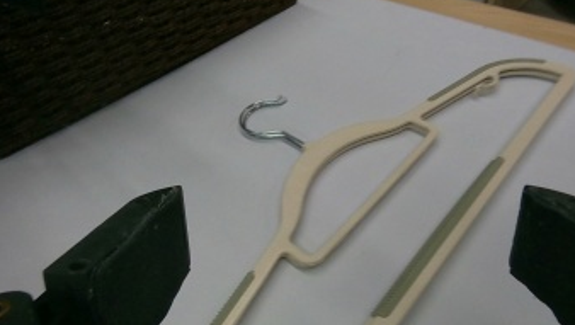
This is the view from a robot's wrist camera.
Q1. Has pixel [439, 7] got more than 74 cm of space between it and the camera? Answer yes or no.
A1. No

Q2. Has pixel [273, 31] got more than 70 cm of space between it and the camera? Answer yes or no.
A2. No

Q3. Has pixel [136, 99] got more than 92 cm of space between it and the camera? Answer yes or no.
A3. No

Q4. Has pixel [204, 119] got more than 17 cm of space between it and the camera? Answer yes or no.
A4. Yes

